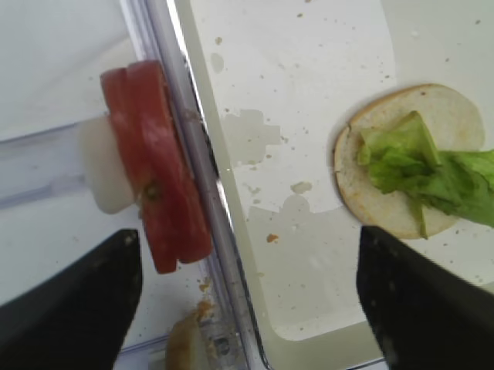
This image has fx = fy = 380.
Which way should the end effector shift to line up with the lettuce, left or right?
Right, judging by the image.
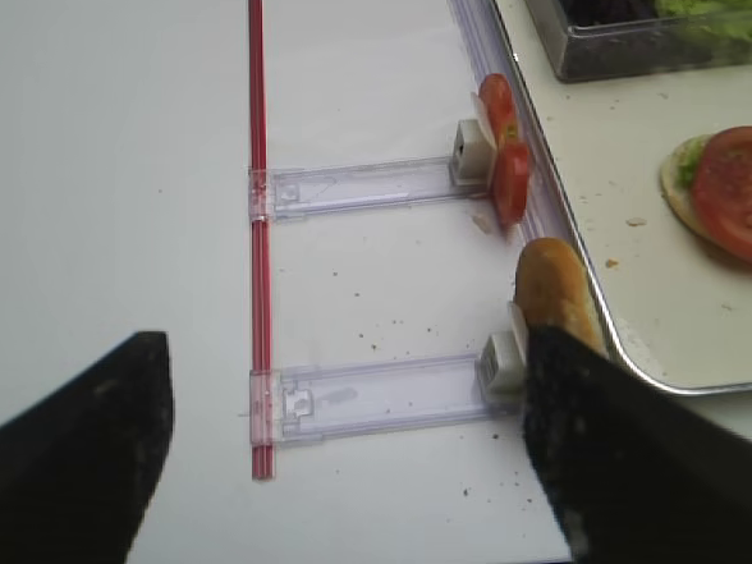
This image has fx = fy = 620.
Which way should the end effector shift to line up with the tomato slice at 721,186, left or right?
Right, judging by the image.
